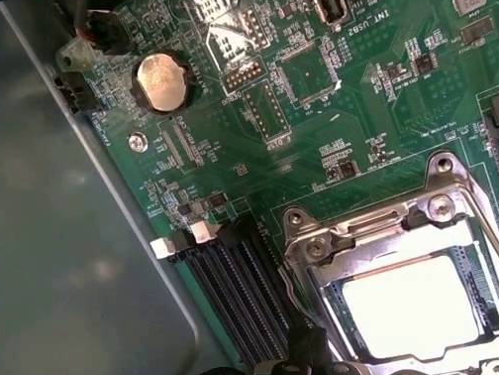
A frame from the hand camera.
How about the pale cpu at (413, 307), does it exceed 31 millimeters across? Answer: Yes
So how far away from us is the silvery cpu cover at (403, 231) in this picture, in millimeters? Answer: 135 millimeters
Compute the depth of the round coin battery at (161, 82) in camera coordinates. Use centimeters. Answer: 13.8 centimeters
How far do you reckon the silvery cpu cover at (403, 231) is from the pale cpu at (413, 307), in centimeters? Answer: 3.1 centimeters
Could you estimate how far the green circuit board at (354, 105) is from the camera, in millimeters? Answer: 129 millimeters
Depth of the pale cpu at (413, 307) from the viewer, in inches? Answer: 5.7 inches
